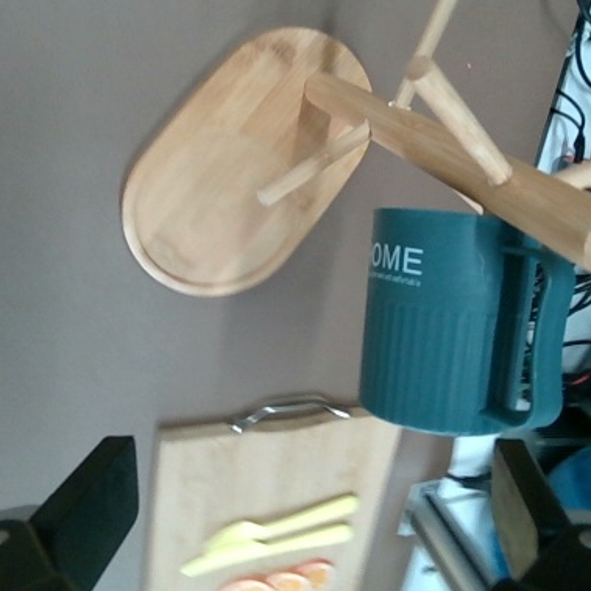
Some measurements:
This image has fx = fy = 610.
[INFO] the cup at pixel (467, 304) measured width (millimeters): 88
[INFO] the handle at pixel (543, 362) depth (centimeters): 25
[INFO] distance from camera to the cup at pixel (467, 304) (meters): 0.26
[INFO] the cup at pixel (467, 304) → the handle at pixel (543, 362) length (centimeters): 4
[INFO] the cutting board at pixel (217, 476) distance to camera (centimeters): 55
